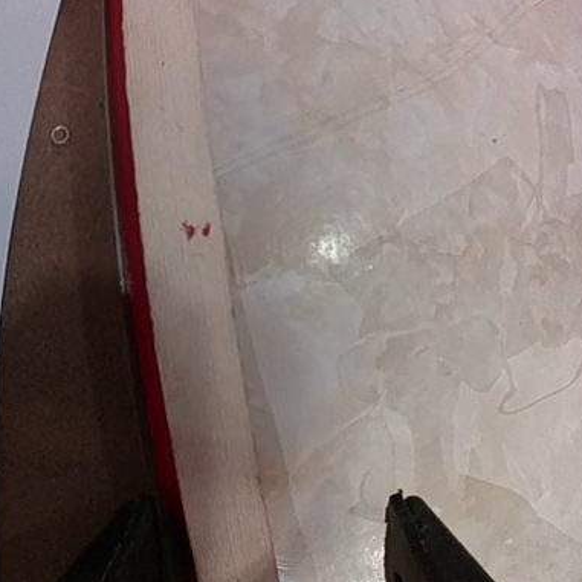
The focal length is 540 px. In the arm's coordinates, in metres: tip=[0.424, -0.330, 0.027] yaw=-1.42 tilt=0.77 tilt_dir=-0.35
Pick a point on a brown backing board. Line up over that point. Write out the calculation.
Brown backing board: at (57, 394)
Spot straight below the gripper: (266, 522)
Error right in the picture ≈ -0.038 m
Error up in the picture ≈ 0.025 m
Picture right, in the arm's axes = (cos(yaw), sin(yaw)) = (cos(-1.42), sin(-1.42)) = (0.150, -0.989)
Picture up, in the arm's axes = (-sin(yaw), cos(yaw)) = (0.989, 0.150)
Move = error right × picture right + error up × picture up = -0.038 × (0.150, -0.989) + 0.025 × (0.989, 0.150) = (0.019, 0.041) m
Target = tip + move = (0.424, -0.330) + (0.019, 0.041) = (0.443, -0.289) m
Distance to move = √(0.019² + 0.041²) = 0.045 m
Lined up before the move (within 0.02 m)? 0.045 ≥ 0.02, so no
